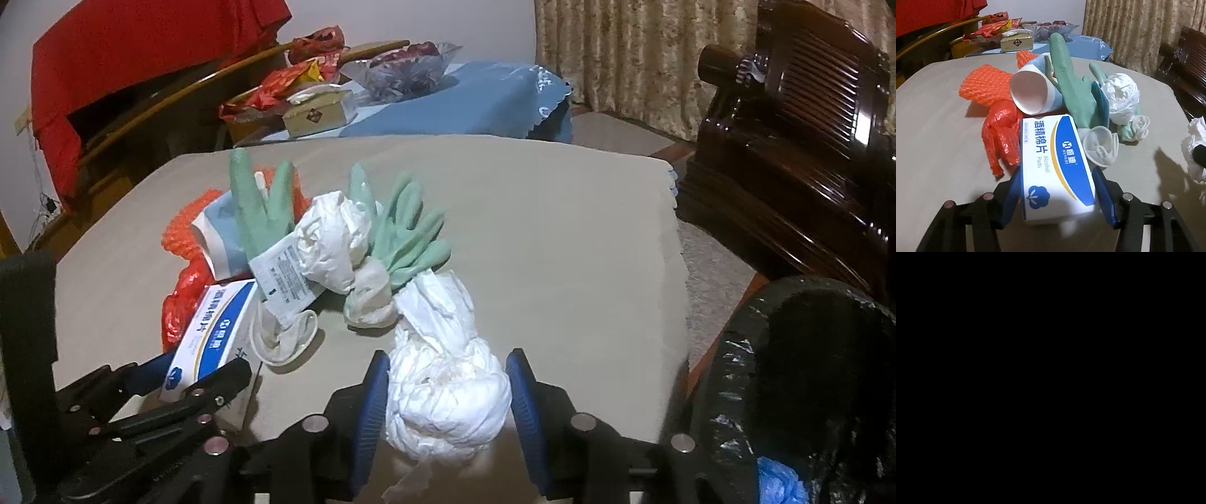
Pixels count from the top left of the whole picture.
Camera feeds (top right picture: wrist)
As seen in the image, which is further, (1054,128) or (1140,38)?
(1140,38)

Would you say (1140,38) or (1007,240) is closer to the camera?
(1007,240)

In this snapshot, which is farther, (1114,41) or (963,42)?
(1114,41)

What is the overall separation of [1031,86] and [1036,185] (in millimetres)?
91

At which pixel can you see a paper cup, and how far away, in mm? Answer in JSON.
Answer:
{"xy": [1032, 91], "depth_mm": 141}

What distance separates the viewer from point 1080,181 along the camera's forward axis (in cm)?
10.3

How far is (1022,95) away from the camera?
150 mm

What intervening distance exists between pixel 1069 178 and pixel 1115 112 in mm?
92

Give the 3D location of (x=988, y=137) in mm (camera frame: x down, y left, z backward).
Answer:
(11, 60, -127)

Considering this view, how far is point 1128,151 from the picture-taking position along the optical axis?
0.521 ft

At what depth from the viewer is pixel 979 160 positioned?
151 mm

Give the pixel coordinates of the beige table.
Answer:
[929,149]

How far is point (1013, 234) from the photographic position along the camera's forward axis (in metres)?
0.096

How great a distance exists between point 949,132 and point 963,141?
0.040 m

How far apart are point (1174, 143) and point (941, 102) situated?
46.1cm

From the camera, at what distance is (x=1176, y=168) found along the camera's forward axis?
134 mm

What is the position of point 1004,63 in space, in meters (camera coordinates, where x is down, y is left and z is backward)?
(-0.184, 0.136, -0.377)

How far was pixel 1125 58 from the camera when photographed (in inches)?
69.50

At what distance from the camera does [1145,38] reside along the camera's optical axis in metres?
1.367
